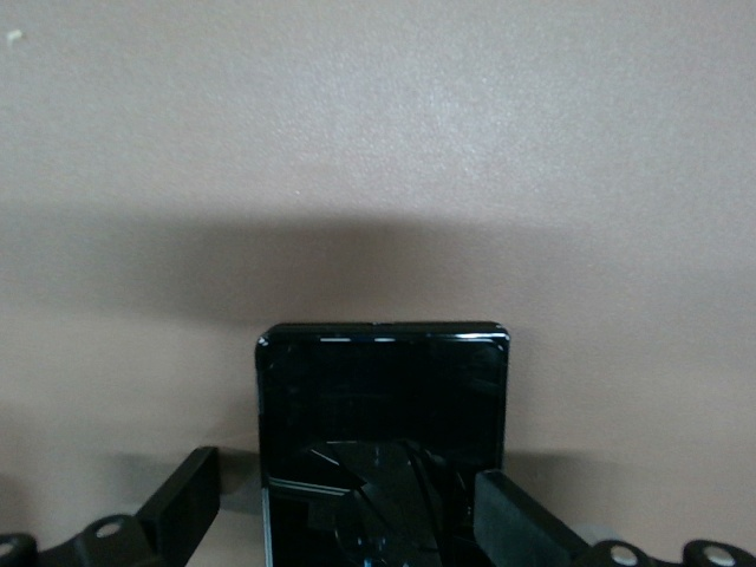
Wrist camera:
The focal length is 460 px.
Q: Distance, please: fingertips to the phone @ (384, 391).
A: 5.2 cm
